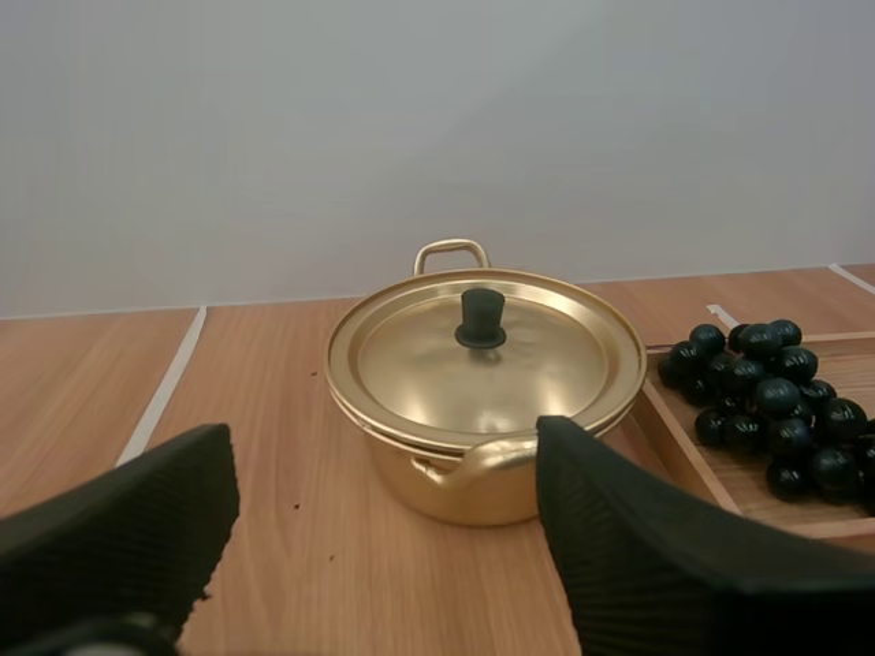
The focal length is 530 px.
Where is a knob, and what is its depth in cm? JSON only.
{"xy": [479, 319], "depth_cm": 27.5}
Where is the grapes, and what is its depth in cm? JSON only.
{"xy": [773, 402], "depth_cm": 27.7}
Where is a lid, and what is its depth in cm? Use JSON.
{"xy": [479, 366], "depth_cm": 26.8}
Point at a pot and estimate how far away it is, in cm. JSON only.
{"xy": [465, 484], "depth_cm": 22.1}
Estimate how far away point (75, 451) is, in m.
0.32
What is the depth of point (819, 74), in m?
0.44
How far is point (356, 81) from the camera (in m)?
0.40
